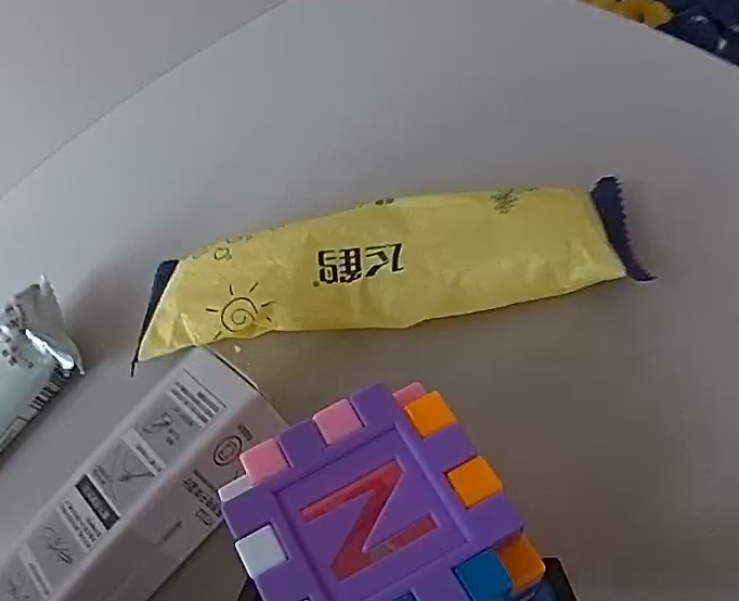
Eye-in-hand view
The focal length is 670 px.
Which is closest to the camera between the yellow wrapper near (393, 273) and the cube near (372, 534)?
the cube

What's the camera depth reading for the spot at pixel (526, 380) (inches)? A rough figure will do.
around 6 in

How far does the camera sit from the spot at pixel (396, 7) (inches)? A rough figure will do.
around 12 in

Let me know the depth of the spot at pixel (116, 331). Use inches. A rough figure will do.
around 9 in

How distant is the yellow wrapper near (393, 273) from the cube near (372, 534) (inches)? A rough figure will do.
around 4 in

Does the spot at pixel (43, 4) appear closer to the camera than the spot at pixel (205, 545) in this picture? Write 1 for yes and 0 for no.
0

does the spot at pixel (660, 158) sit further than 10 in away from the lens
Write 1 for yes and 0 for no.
0

